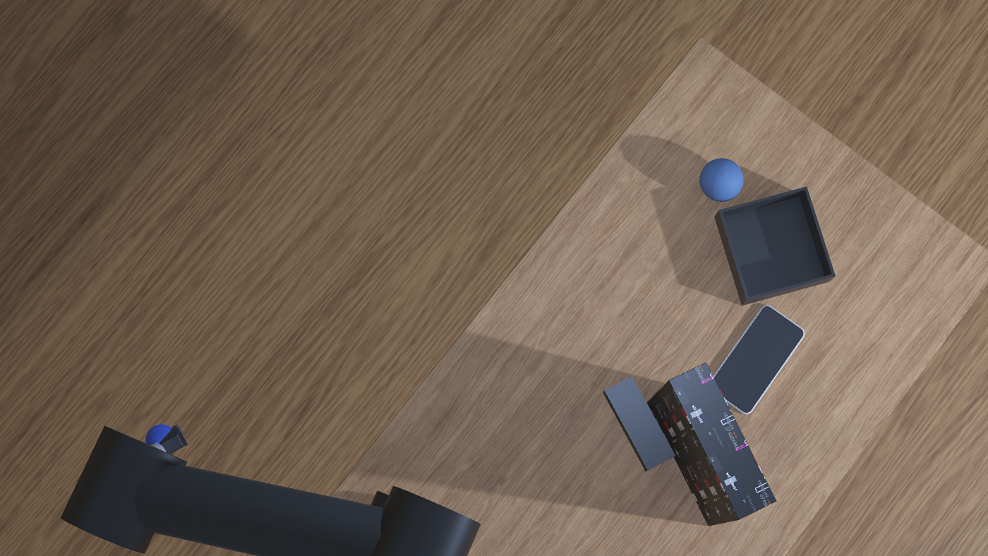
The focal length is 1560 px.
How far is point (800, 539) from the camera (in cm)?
324.2
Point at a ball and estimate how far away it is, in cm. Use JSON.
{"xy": [721, 180], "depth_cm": 235.6}
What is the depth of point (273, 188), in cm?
337.2
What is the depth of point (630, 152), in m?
2.431
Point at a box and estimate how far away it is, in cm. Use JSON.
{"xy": [710, 447], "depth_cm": 206.4}
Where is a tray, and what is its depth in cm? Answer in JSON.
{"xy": [774, 245], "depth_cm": 240.2}
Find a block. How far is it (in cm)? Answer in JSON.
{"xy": [639, 423], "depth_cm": 232.1}
